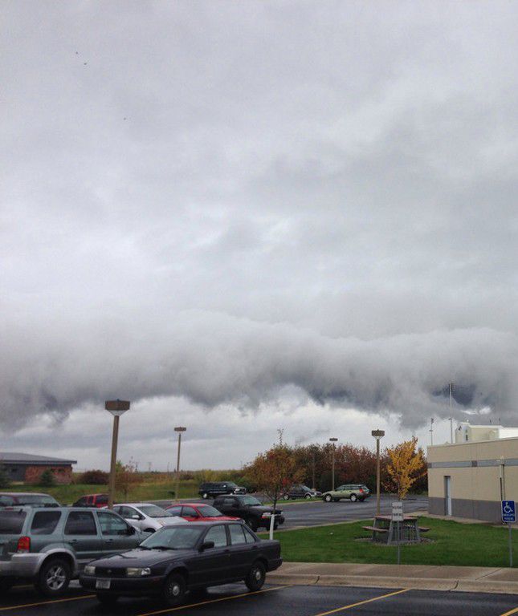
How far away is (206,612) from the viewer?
12977 mm

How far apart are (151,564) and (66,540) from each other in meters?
2.91

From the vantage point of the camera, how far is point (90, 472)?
258 ft

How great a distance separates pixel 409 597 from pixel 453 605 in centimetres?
139

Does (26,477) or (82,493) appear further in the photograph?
(26,477)

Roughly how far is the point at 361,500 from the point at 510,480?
29.1m

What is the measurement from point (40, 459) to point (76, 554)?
6678cm

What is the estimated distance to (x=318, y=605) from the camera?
45.1 ft

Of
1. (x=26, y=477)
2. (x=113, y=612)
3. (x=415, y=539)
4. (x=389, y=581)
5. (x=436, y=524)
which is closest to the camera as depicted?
(x=113, y=612)

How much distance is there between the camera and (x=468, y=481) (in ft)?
133

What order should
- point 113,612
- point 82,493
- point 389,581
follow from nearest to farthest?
point 113,612
point 389,581
point 82,493

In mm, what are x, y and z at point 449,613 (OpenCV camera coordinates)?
(3342, 5379, 12594)

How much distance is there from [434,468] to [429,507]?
8.13 feet

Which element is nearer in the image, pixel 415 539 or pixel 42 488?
pixel 415 539

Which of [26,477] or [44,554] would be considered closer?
[44,554]

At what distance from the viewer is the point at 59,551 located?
48.5ft

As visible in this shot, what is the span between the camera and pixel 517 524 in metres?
33.9

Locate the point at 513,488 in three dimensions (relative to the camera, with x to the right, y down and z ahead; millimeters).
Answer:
(12643, 8994, 35625)

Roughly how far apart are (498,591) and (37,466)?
229 feet

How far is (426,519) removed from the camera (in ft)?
127

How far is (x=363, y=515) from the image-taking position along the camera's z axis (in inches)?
1730

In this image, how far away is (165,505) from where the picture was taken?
52.4m

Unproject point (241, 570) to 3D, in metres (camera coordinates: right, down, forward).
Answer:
(-0.37, 5.49, 14.96)
